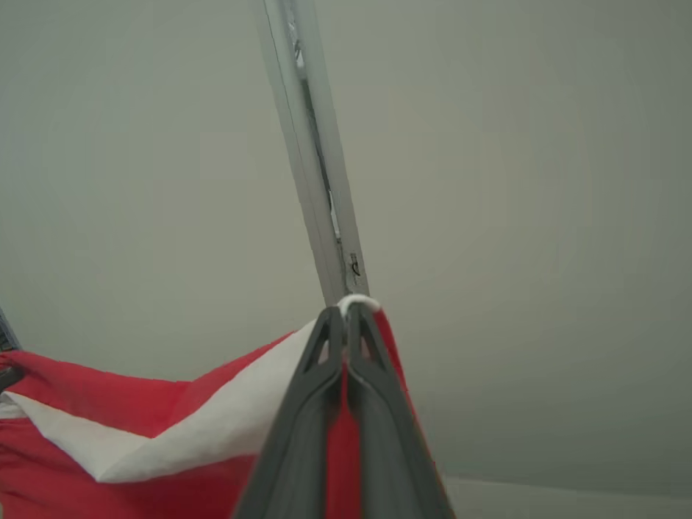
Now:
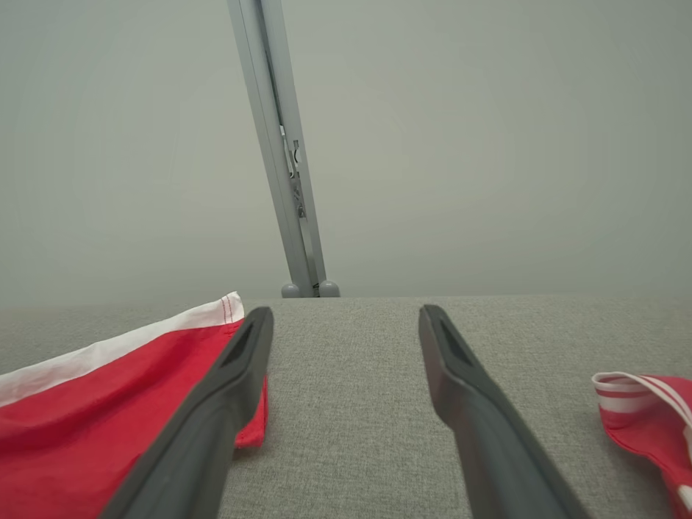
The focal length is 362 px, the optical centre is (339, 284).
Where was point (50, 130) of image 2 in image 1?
[122, 239]
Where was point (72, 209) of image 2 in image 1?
[139, 313]
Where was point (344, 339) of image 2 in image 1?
out of view
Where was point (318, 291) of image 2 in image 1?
hidden
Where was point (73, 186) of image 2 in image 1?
[141, 291]
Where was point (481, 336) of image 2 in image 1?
out of view
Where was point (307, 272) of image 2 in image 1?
hidden
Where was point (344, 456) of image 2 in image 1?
out of view
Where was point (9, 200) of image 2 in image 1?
[85, 300]
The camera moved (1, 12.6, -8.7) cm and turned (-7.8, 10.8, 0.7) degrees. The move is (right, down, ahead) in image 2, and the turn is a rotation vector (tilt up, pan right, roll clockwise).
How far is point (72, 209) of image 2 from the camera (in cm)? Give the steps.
Same point in image 1: (139, 313)
Lens distortion: small
Without the rotation = (139, 313) rotated by (7.8, -10.8, -0.7) degrees = (39, 267)
Disparity in y = 267 − 209 = 58 px
Pixels from centre = 267 − 284 = -17 px
Depth = (focal length × move down − pixels from centre × move ahead) ÷ disparity = (362 × 12.6 − (-17) × (-8.7)) ÷ 58 = (4561.2 − 147.9) ÷ 58 = 4413.3 ÷ 58 = 76.1 cm
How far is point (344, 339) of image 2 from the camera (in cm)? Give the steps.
Same point in image 1: out of view, so can't triangulate
Estimated depth ≈ 31.7 cm
